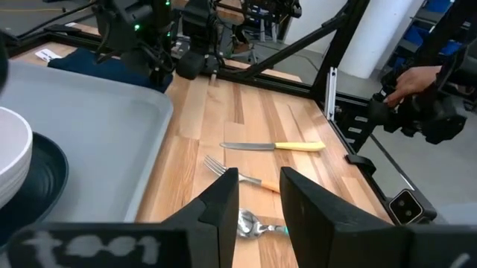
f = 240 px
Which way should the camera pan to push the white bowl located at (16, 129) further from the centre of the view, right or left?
right
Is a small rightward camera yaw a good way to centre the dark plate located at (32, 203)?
no
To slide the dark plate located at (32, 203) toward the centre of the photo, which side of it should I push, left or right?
left
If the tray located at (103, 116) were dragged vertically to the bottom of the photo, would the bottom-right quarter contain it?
no
